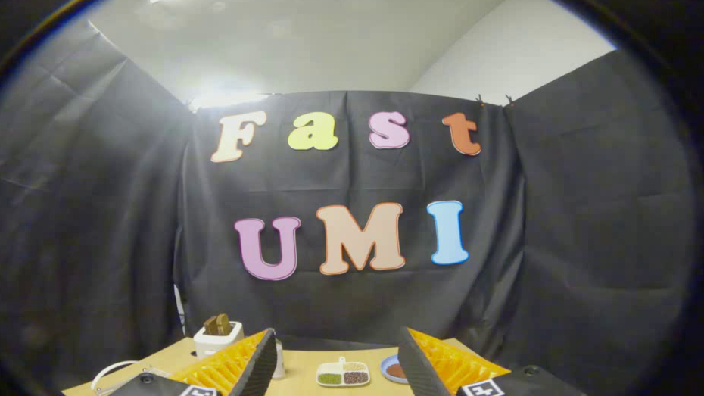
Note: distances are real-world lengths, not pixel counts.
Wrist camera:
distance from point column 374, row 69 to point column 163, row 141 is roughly 94.4 in
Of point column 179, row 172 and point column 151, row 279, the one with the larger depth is point column 179, row 172.
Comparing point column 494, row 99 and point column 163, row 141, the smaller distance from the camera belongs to point column 163, row 141.
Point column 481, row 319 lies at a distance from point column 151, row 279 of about 60.5 in.
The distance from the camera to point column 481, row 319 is 34.4 in.
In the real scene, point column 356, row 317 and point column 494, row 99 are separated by 71.5 in, point to point.
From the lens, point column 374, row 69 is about 99.9 in away.
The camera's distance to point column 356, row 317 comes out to 35.7 in.
